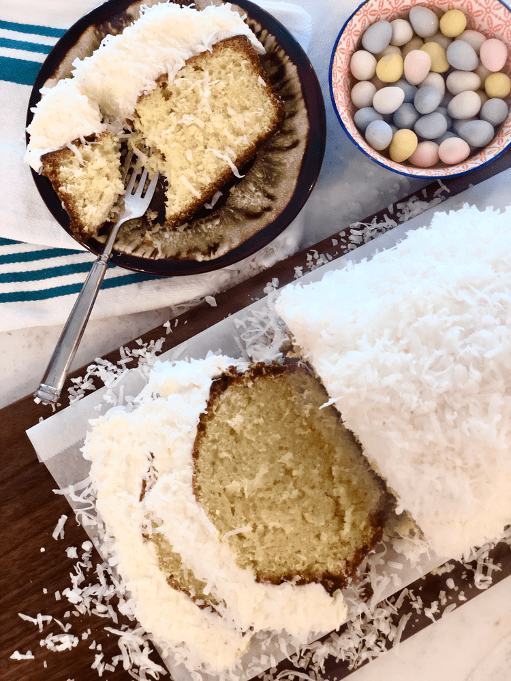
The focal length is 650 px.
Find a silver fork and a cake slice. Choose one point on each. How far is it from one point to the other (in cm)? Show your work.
Silver fork: at (93, 286), depth ≈ 38.8 cm
Cake slice: at (285, 477), depth ≈ 35.5 cm
Gap in the image plane ≈ 15.5 cm
Depth gap = 38.8 − 35.5 = 3.3 cm
Total distance = √(gap in the image plane² + depth gap²) = √(15.5² + 3.3²) = 15.8 cm
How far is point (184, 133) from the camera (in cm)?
36.9
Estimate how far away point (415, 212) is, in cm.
39.8
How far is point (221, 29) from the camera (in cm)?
35.7
